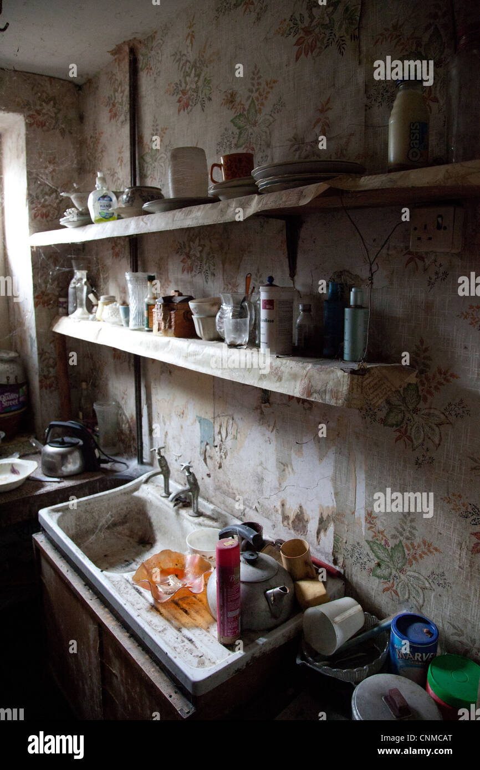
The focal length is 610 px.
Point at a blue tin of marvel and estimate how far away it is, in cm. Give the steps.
Location: (412, 646)
Endpoints: (411, 613), (412, 681)
Size in the image = sqrt((412 - 411)^2 + (681 - 613)^2) = 68 px
Actual size ≈ 15.0 cm
Distance from the camera = focal length * actual size / size in the image = 610 * 15.0 / 68 = 134.6 cm
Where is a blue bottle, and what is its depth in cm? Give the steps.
Location: (333, 320)
Endpoints: (331, 357), (335, 282)
Size in the image = sqrt((335 - 331)^2 + (357 - 282)^2) = 75 px
Actual size ≈ 18.4 cm
Distance from the camera = focal length * actual size / size in the image = 610 * 18.4 / 75 = 149.7 cm
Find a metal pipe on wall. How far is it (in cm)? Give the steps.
Location: (134, 247)
Endpoints: (132, 50), (141, 463)
Size in the image = sqrt((141 - 132)^2 + (463 - 50)^2) = 413 px
Actual size ≈ 164.2 cm
Distance from the camera = focal length * actual size / size in the image = 610 * 164.2 / 413 = 242.5 cm
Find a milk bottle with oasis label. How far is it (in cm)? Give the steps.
Location: (408, 128)
Endpoints: (406, 169), (410, 80)
Size in the image = sqrt((410 - 406)^2 + (169 - 80)^2) = 89 px
Actual size ≈ 18.1 cm
Distance from the camera = focal length * actual size / size in the image = 610 * 18.1 / 89 = 124.1 cm
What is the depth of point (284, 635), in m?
1.488
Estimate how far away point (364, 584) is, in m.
1.601
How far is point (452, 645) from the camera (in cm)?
141.1
